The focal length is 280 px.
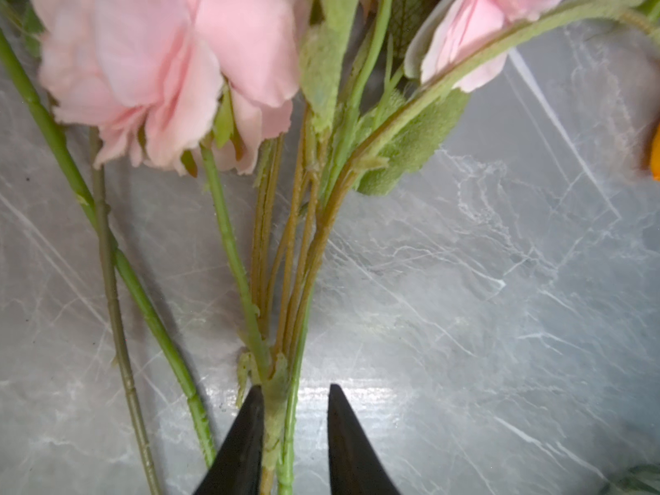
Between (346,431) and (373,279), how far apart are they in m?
0.070

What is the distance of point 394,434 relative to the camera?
146 mm

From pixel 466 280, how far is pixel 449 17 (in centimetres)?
10.3

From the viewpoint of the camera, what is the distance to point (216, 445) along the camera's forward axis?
0.127 m

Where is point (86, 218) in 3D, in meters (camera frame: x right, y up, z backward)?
(-0.102, 0.011, -0.104)

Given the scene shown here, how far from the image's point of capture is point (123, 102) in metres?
0.060

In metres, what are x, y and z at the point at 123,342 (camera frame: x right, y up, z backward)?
(-0.090, -0.039, -0.111)

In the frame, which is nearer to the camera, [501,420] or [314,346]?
[314,346]

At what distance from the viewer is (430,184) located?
0.136 meters

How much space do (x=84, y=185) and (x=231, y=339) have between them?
0.087m

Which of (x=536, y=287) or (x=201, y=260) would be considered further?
(x=536, y=287)

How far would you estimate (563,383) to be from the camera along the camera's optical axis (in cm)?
16.5

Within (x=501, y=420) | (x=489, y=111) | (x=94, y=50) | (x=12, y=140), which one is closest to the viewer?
(x=94, y=50)

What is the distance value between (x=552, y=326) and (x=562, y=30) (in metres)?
0.134

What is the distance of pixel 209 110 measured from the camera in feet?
0.208

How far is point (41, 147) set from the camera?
0.098 metres

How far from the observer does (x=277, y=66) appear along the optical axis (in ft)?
0.245

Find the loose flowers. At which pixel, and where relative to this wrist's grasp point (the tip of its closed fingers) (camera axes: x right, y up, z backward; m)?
(149, 77), offset (-0.030, 0.087, 0.034)
